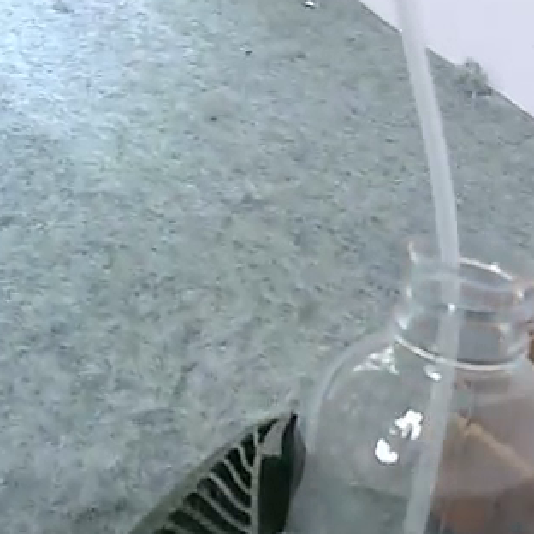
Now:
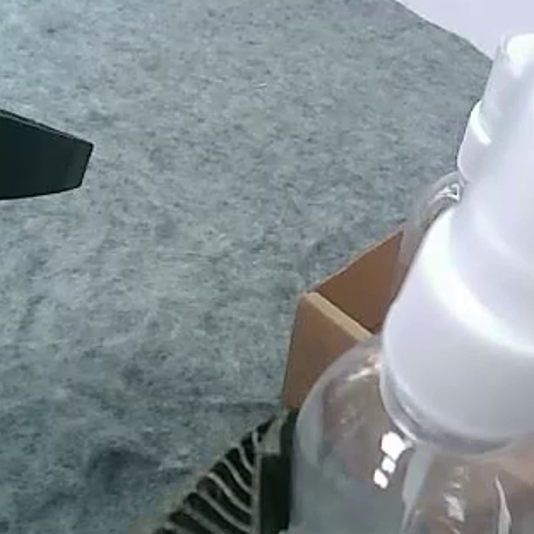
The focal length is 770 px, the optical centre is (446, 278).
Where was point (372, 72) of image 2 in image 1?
[498, 176]
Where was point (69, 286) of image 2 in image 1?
[218, 358]
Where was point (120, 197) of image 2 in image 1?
[267, 277]
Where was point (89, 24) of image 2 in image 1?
[246, 115]
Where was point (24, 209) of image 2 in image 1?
[184, 281]
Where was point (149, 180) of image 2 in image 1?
[294, 263]
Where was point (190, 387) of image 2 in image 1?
hidden
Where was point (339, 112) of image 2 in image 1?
[467, 211]
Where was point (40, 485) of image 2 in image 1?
out of view
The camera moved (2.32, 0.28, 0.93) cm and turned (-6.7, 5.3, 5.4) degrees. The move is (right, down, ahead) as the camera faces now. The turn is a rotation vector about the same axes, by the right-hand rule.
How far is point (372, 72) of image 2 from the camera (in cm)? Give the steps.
Same point in image 1: (498, 176)
Lens distortion: small
With the camera's turn undone = (498, 176) rotated by (6.7, -5.3, -5.4) degrees = (413, 82)
Parallax in x = 413 - 372 = 41 px
Pixels from centre = 413 - 446 = -33 px
Depth = (focal length * move right - pixels from centre * move ahead) / parallax = (770 * 2.32 - (-33) * 0.93) / 41 = (1786.4 - (-30.69)) / 41 = 1817.09 / 41 = 44.3 cm
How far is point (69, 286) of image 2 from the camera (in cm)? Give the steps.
Same point in image 1: (218, 358)
Lens distortion: small
With the camera's turn undone = (218, 358) rotated by (6.7, -5.3, -5.4) degrees = (145, 294)
Parallax in x = 145 - 69 = 76 px
Pixels from centre = 145 - 446 = -301 px
Depth = (focal length * move right - pixels from centre * move ahead) / parallax = (770 * 2.32 - (-301) * 0.93) / 76 = (1786.4 - (-279.93)) / 76 = 2066.33 / 76 = 27.2 cm
